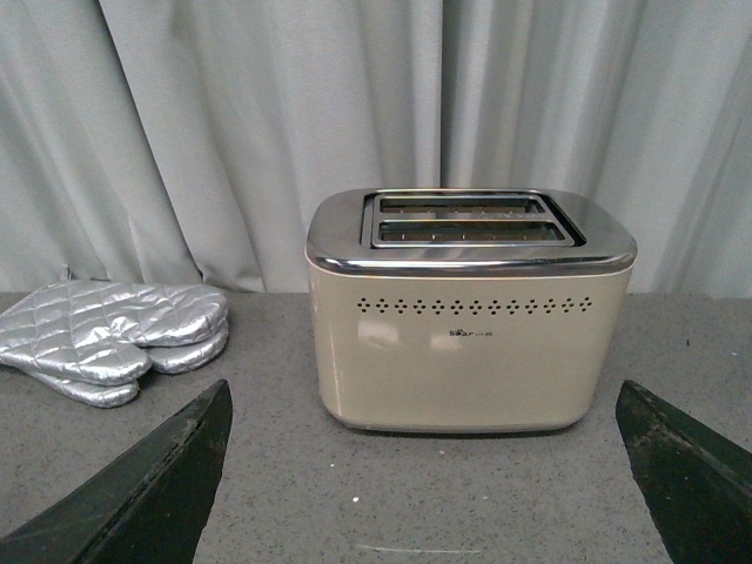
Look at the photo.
### Width of the toaster please. Round it.
0.23 m.

### How far is the toaster from where the picture was taken? Round it.
0.34 m.

